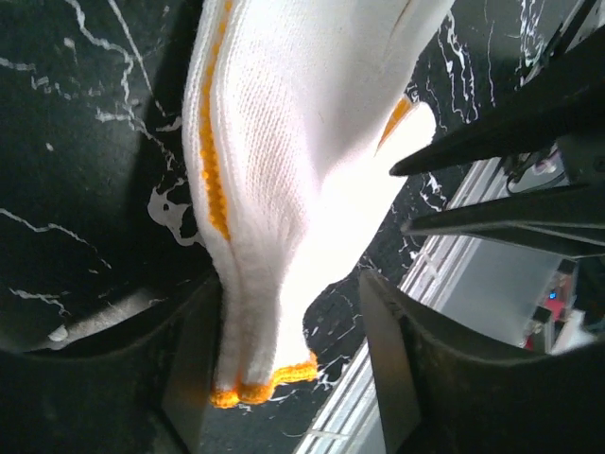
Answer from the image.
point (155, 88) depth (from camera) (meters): 0.123
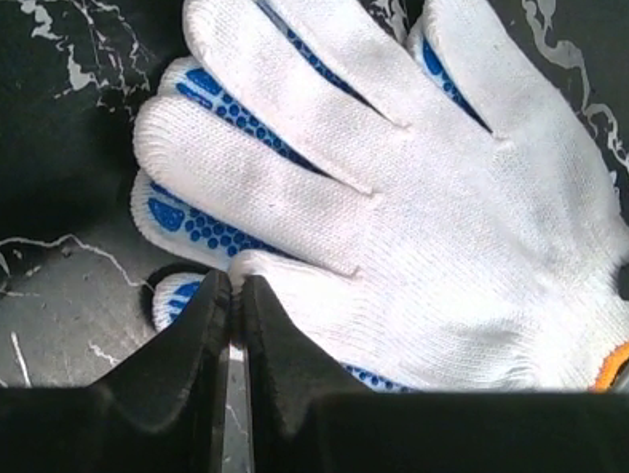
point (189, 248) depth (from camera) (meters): 0.179
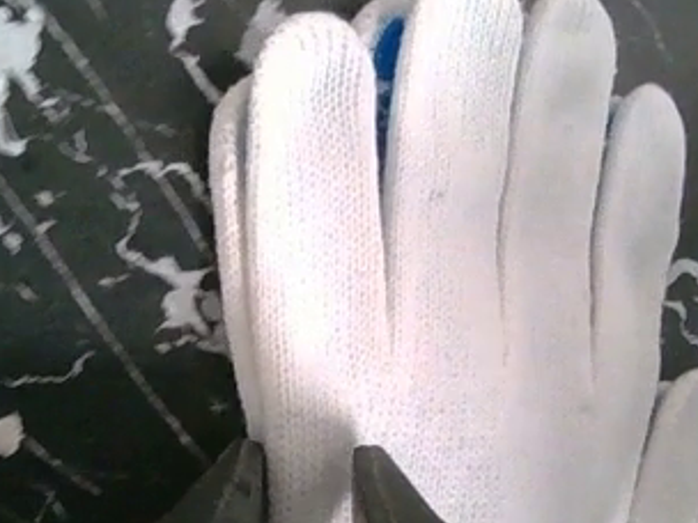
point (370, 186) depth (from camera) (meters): 0.157
